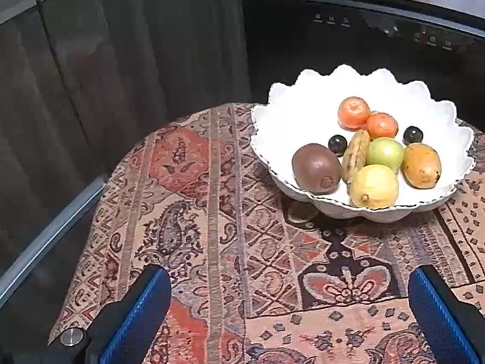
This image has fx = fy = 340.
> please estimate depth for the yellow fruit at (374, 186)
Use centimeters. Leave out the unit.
34.4
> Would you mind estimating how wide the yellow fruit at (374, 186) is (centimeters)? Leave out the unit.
5.4
